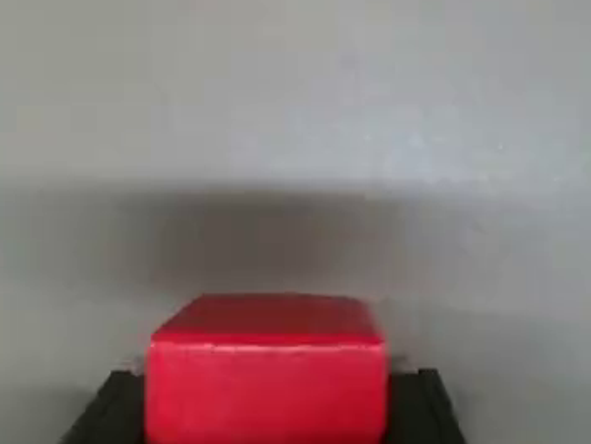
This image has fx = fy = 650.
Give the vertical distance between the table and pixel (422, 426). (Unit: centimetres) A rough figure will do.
It's 6 cm up.
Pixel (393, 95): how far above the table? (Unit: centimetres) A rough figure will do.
Its height is 0 cm.
